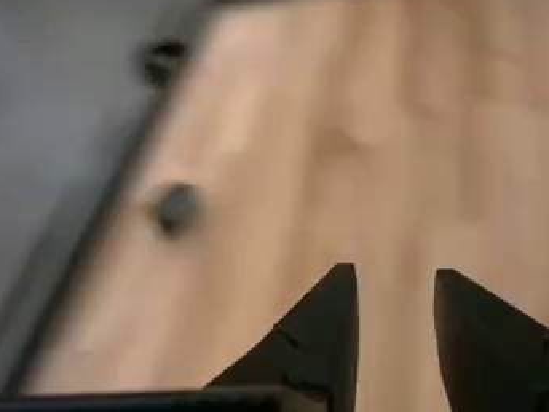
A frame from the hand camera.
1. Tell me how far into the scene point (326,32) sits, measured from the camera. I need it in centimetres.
It's about 69.3 centimetres away.
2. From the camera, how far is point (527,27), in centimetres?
The camera is 56.2 centimetres from point (527,27).
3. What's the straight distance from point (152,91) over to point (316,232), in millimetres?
Around 369 millimetres.
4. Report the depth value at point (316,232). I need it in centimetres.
49.7 centimetres, roughly.
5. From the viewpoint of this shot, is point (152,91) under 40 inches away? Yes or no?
Yes.
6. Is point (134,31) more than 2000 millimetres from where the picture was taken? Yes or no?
Yes.
